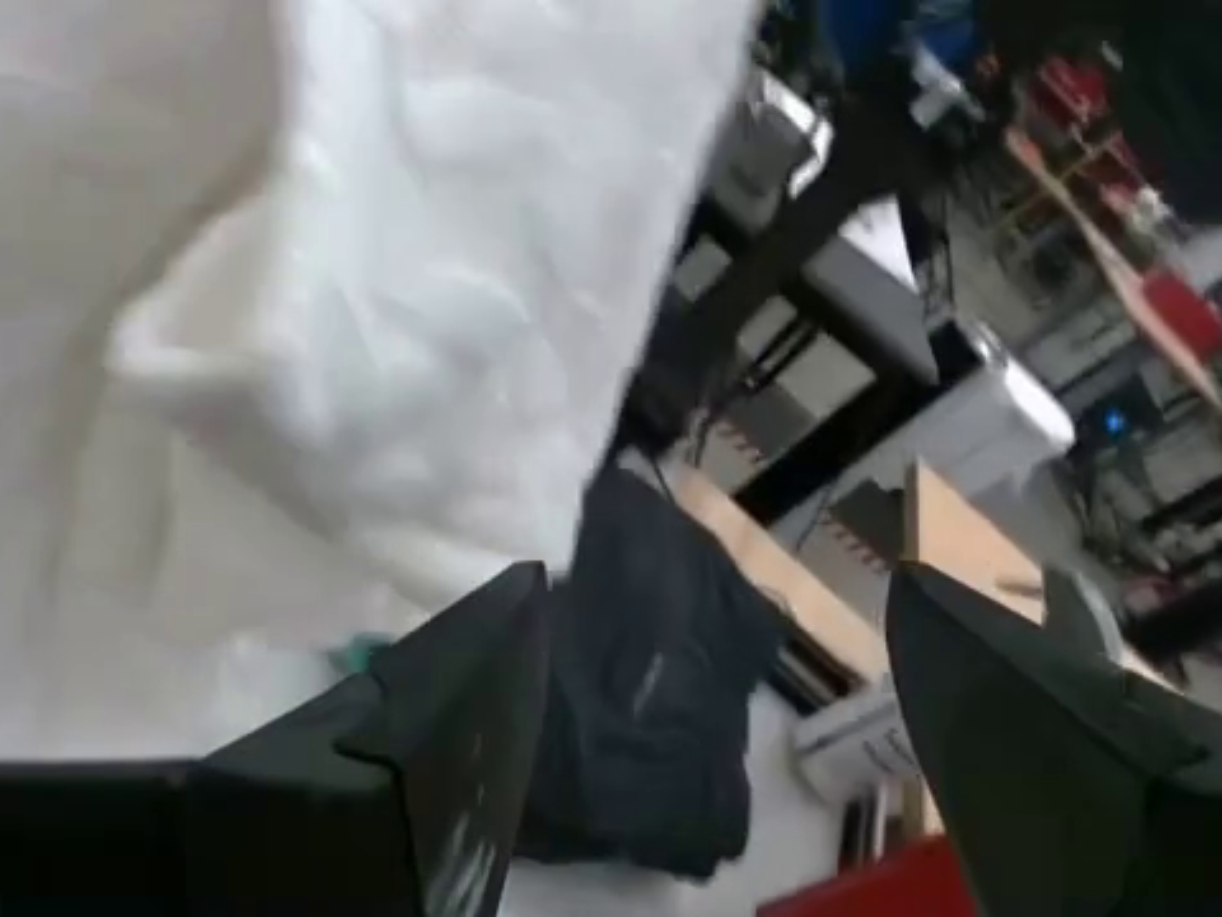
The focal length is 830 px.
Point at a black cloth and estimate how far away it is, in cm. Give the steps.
Location: (665, 627)
Opposite edges: (625, 860), (687, 517)
Size in pixels = √((687 − 625)² + (860 − 517)²) = 349 px
Real size ≈ 23.2 cm
Distance = focal length × real size / size in pixels = 830 × 23.2 / 349 = 55.2 cm
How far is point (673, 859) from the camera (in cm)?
46.7
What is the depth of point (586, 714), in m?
0.461
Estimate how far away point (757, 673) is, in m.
0.567
